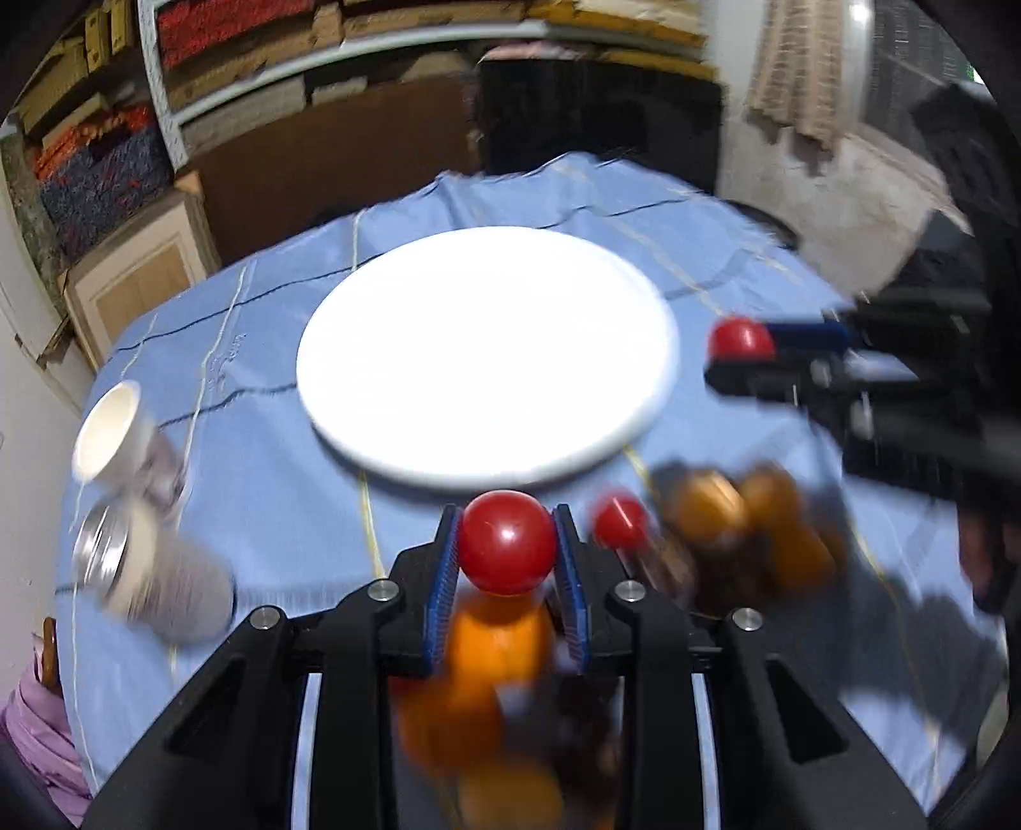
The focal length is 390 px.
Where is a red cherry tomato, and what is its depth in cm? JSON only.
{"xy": [508, 534], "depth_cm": 10.0}
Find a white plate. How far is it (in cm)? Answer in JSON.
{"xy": [476, 358], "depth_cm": 27.1}
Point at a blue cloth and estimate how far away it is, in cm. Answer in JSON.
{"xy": [249, 497], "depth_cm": 21.3}
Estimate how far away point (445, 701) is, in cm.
12.3
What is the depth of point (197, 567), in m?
0.147
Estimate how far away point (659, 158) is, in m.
1.467
